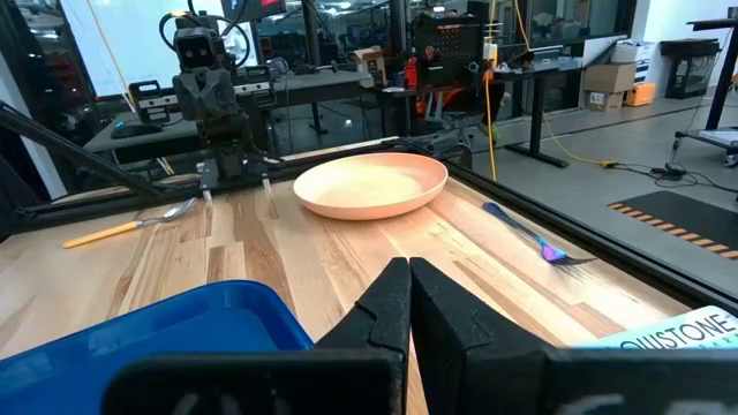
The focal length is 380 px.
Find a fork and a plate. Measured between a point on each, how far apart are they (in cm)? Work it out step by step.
Fork: at (555, 255), depth ≈ 41.1 cm
Plate: at (367, 186), depth ≈ 67.5 cm
Offset in the image plane ≈ 23.2 cm
Depth offset = 67.5 − 41.1 = 26.4 cm
Total distance = √(offset in the image plane² + depth offset²) = √(23.2² + 26.4²) = 35.1 cm
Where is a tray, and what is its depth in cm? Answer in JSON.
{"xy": [228, 316], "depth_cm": 37.1}
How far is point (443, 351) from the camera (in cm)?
7.0
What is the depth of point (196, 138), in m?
1.034
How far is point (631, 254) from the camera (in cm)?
37.4
